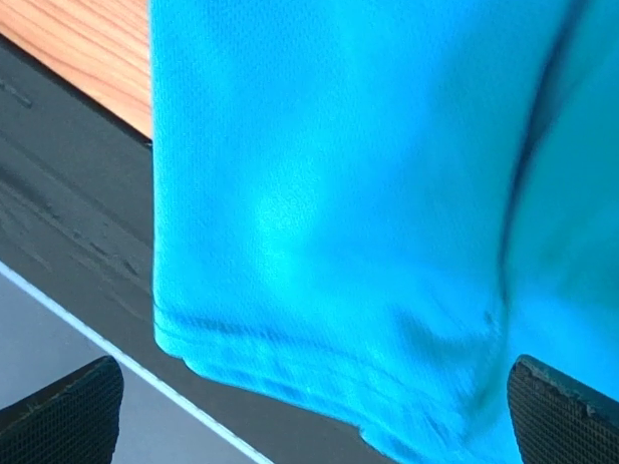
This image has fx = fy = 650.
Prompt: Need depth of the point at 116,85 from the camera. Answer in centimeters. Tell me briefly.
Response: The camera is 20.2 cm from the point at 116,85.

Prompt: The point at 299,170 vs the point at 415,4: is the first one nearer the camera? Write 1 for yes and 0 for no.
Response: 0

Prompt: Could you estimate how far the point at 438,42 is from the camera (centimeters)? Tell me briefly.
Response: I'd say 13.8 cm.

